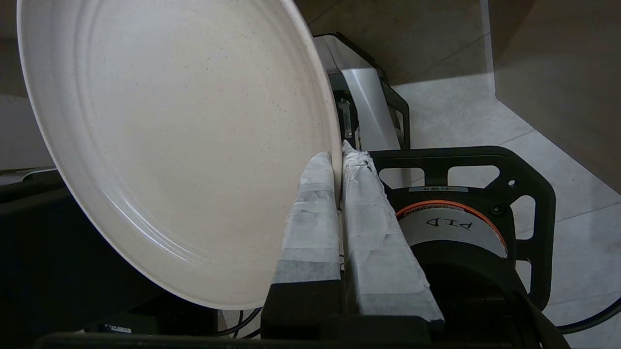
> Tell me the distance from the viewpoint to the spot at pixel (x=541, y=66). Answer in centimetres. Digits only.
54.4
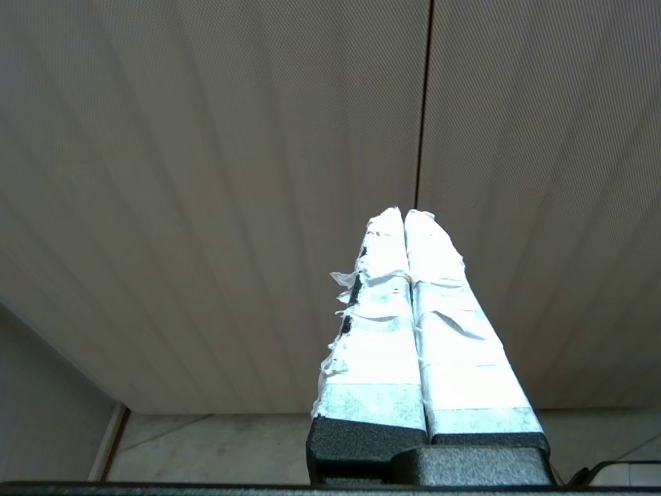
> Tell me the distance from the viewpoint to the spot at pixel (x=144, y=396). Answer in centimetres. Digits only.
59.4
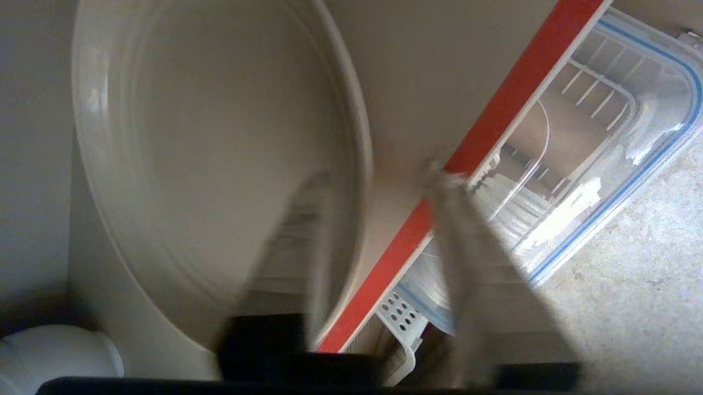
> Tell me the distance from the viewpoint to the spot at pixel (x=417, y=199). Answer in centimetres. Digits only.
12.8
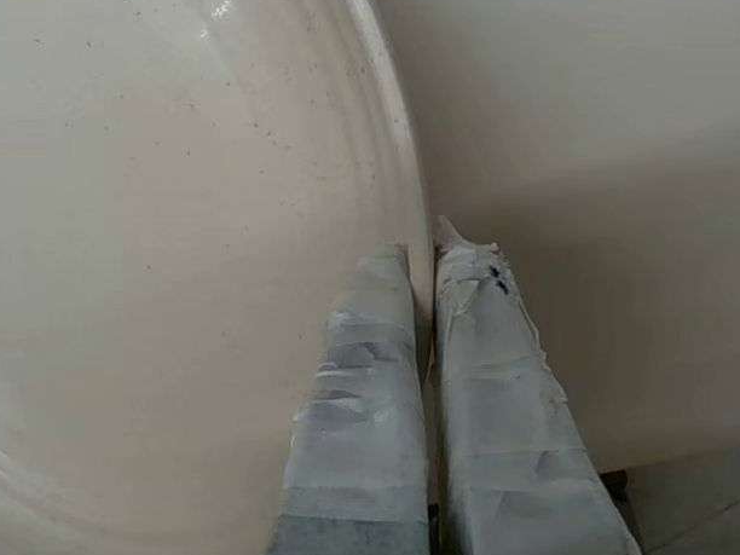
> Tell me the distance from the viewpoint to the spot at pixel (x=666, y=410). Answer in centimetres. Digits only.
17.8
